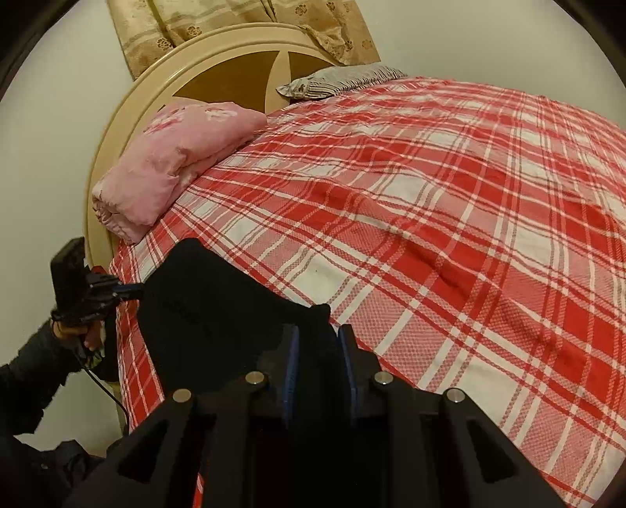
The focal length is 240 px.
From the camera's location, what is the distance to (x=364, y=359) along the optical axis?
8.9 cm

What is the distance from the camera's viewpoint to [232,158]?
1.967 ft

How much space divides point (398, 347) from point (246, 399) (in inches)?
4.88

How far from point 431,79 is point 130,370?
1448 millimetres

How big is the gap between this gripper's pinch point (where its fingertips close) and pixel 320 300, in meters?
0.072

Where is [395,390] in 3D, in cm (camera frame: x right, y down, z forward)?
(2.5, 3.8, 6.6)

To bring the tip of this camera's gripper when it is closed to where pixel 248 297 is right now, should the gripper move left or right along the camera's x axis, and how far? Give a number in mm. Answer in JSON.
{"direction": "left", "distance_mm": 63}

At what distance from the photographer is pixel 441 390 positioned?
128 millimetres

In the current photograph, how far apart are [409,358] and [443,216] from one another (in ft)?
0.492

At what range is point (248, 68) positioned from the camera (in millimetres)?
786

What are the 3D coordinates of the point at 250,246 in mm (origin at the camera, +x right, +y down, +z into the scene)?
(-80, -27, 288)

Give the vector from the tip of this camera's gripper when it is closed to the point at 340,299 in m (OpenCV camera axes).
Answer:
(0.019, -0.012, 0.066)

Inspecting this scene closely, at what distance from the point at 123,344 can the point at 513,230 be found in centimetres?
55.4

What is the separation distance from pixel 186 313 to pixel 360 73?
49.11 inches

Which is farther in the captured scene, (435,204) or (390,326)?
(435,204)

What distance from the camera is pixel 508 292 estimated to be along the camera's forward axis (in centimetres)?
14.7

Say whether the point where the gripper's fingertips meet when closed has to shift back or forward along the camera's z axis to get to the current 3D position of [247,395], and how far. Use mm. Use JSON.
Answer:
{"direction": "back", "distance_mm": 65}

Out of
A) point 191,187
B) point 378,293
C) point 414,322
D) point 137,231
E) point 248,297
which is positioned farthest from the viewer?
point 191,187

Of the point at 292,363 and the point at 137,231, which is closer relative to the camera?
the point at 292,363

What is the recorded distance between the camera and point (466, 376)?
0.126 metres

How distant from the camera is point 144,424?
45 millimetres

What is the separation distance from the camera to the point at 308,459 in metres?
0.108

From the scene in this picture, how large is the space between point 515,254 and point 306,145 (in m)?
0.444

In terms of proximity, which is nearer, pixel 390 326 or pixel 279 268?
pixel 390 326

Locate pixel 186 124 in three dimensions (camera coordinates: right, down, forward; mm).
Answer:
(-355, -398, 505)

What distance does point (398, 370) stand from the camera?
0.479ft

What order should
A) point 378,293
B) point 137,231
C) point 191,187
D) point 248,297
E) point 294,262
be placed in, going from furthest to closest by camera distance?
point 191,187 → point 137,231 → point 294,262 → point 248,297 → point 378,293
